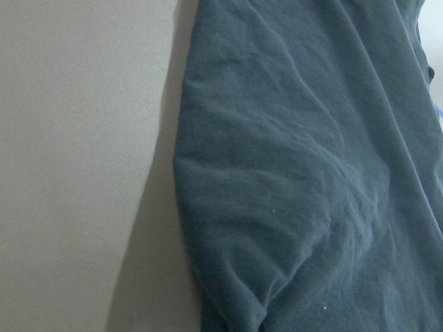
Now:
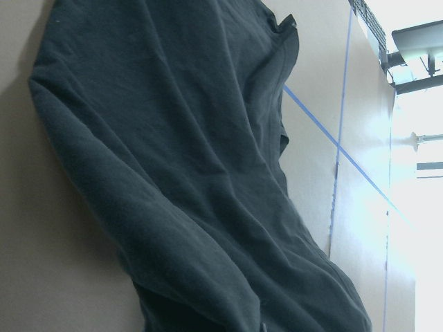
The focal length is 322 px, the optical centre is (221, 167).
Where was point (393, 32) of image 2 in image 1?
out of view
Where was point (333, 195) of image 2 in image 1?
out of view
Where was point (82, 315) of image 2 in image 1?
out of view
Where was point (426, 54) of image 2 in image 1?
out of view
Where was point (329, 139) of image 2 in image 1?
out of view
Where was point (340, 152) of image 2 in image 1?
out of view
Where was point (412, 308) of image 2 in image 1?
out of view
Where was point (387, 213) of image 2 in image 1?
out of view
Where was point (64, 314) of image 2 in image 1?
out of view
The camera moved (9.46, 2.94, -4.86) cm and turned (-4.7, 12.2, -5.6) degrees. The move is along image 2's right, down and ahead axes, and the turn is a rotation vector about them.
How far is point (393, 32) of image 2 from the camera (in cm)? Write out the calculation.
In image 1: out of view, so can't triangulate
Depth by eye ≈ 103.8 cm
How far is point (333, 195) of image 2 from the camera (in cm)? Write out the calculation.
In image 1: out of view, so can't triangulate
Depth by eye ≈ 65.4 cm
